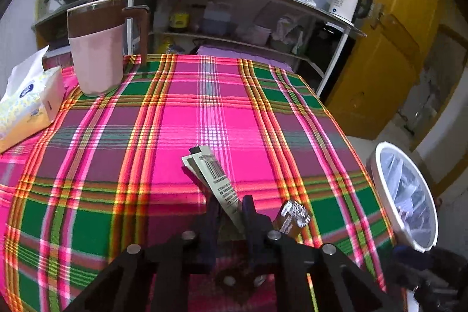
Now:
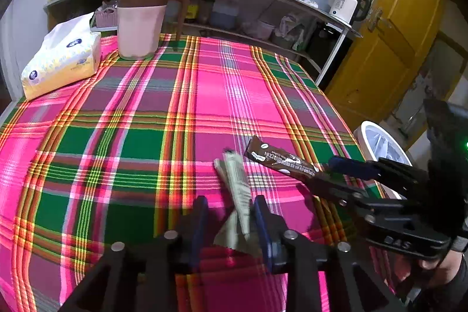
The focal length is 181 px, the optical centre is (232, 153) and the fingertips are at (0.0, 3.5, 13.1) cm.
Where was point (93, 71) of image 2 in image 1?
[49, 121]
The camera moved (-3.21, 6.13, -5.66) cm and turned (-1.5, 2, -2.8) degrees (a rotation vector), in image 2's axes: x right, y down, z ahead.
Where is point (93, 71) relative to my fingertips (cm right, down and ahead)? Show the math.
In image 1: (49, 121)
Lens distortion: too large to triangulate
Depth by eye ≈ 17.8 cm
Right of the camera ≈ -19.7 cm
Down from the camera ≈ -11.6 cm
From the fingertips = (right, down, depth) − fingertips = (-19.7, -11.6, 17.8) − (0.0, 3.5, 13.1) = (-19.7, -15.1, 4.7) cm
Is that point where the fingertips would close? no
